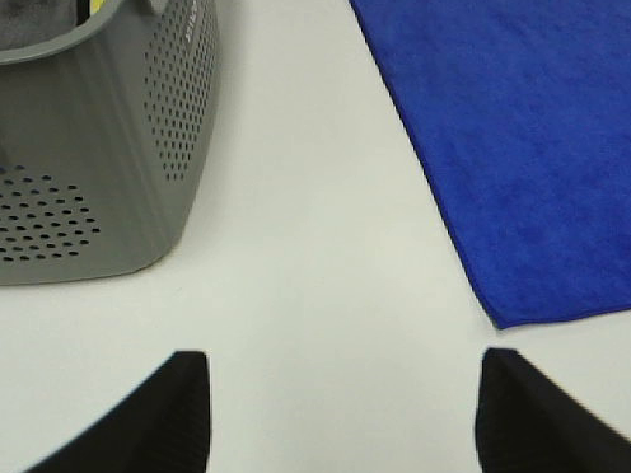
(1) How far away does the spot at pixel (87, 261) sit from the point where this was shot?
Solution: 43.1 centimeters
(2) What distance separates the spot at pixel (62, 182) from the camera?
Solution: 36.8 centimeters
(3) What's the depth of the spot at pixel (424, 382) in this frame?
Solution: 38.7 centimeters
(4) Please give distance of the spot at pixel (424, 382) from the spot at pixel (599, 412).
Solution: 10.4 centimeters
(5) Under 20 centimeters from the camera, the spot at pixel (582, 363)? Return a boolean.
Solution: False
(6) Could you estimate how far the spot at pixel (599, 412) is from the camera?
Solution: 36.9 centimeters
